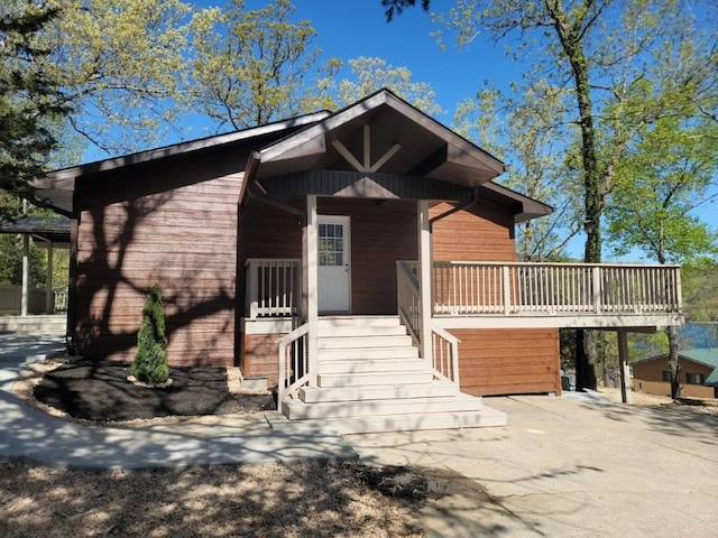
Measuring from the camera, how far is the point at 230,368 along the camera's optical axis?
883 cm

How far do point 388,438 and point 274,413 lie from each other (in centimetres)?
169

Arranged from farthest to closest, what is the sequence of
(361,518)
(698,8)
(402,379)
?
(698,8), (402,379), (361,518)

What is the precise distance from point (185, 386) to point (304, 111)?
1885cm

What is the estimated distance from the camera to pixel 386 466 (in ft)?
15.0

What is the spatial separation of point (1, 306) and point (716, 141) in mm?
26145

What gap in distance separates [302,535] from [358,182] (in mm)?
4855

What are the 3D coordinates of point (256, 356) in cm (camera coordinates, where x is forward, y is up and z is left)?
(807, -147, 172)

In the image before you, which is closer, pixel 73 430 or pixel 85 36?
pixel 73 430

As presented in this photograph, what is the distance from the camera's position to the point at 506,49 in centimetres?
1600

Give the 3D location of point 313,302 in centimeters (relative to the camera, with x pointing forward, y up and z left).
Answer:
(668, -46, 63)

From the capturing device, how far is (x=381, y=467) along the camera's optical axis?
451cm

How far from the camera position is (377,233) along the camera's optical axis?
982 cm

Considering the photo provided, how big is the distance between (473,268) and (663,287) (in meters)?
3.60

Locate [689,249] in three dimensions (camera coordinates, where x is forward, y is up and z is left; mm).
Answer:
(22109, 899, -15128)

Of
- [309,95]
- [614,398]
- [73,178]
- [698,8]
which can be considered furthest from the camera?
[309,95]

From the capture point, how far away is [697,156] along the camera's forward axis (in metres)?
20.2

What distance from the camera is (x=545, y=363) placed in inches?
410

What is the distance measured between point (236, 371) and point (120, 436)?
3.68m

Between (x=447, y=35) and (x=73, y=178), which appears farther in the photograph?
(x=447, y=35)

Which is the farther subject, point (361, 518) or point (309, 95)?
point (309, 95)

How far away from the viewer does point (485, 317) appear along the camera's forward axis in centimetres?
859

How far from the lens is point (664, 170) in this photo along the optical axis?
21.1 meters
